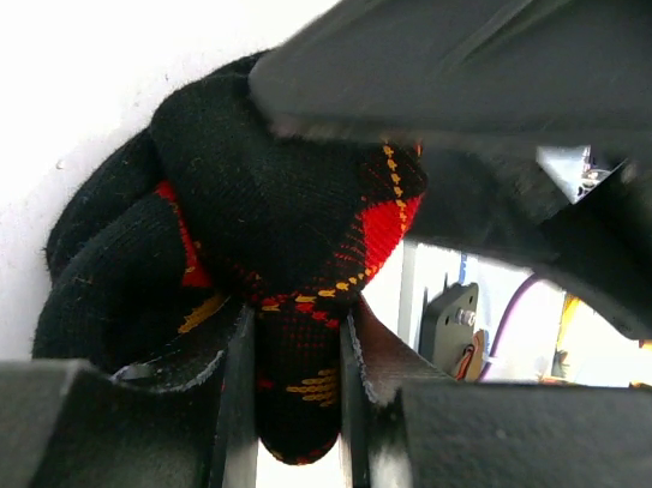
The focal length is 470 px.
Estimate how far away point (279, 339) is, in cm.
9.3
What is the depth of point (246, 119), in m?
0.10
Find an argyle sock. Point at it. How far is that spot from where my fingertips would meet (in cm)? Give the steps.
Where the fingertips would meet: at (306, 288), depth ~ 14.9 cm
Argyle sock: at (210, 210), depth ~ 10.0 cm
Forward = object depth - fingertip depth = 10.0 - 14.9 = -4.9 cm
Right of the fingertips ~ -1.8 cm
Down from the fingertips ~ -2.2 cm
Total distance = sqrt(forward**2 + right**2 + down**2) = sqrt((-4.9)**2 + (-1.8)**2 + (-2.2)**2) = 5.7 cm
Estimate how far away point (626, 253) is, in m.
0.15
